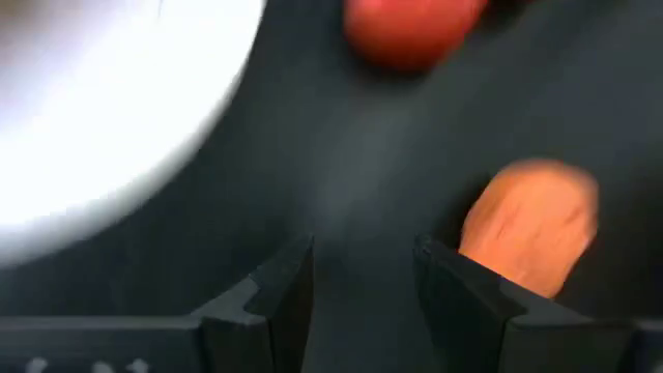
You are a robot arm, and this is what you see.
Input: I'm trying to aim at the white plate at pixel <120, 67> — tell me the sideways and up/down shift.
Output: 13.9 centimetres left / 5.6 centimetres up
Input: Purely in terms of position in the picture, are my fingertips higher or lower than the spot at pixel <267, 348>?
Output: Higher
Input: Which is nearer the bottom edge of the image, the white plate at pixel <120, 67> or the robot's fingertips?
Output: The robot's fingertips
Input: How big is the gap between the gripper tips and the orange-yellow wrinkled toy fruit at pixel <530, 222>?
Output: Approximately 11.1 centimetres
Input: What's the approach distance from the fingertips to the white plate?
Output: Approximately 11.6 centimetres
